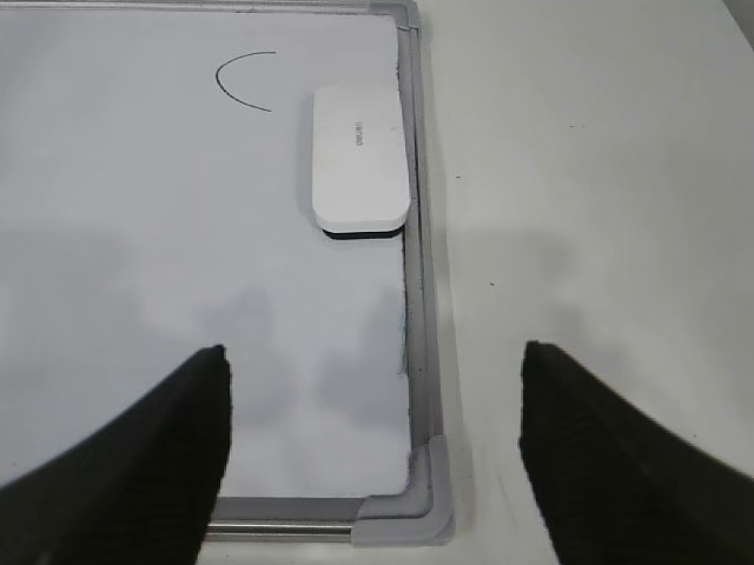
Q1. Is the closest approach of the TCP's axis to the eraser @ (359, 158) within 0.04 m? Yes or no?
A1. yes

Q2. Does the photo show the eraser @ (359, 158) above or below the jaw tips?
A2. above

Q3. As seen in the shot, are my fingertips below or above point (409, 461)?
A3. above

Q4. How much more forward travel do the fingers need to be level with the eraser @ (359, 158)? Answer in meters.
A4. 0.258

